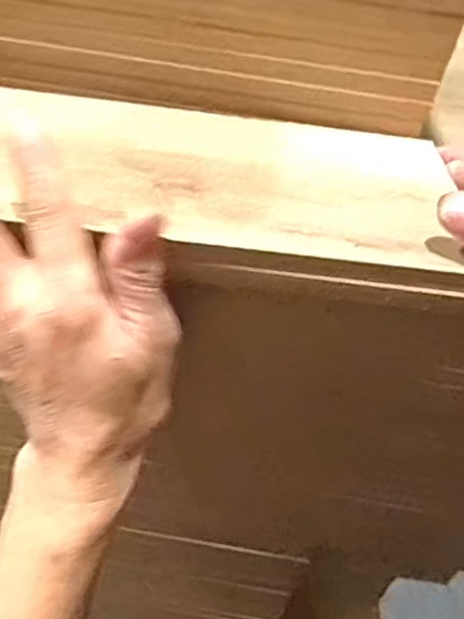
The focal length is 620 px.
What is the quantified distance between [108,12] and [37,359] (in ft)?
0.725

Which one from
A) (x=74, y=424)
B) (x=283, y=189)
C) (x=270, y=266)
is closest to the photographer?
(x=74, y=424)

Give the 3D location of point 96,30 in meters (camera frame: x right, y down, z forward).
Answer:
(-0.081, -0.165, 0.366)

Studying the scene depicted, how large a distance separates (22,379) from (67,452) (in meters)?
0.038

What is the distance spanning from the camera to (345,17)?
0.352m

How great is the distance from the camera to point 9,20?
0.362 metres

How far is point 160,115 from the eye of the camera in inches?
14.47

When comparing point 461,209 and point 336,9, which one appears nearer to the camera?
point 461,209

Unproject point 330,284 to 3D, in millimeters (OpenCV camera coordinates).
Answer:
(46, -12, 298)

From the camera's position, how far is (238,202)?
310 millimetres

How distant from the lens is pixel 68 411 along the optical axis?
261 millimetres

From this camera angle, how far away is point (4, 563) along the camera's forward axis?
28.2 cm

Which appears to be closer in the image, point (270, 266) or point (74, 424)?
point (74, 424)

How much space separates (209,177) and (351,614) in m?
0.566

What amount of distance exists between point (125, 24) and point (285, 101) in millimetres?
106

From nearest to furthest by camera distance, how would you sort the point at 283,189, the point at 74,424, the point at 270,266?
the point at 74,424
the point at 270,266
the point at 283,189

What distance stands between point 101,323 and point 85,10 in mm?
212

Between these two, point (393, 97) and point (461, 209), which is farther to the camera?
point (393, 97)

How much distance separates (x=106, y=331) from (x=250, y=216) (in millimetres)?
96

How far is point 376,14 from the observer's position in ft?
1.145

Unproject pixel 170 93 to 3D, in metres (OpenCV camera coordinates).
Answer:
(-0.039, -0.136, 0.391)

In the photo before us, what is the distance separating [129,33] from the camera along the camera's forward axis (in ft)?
1.201

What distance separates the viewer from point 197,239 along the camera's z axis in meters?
0.281
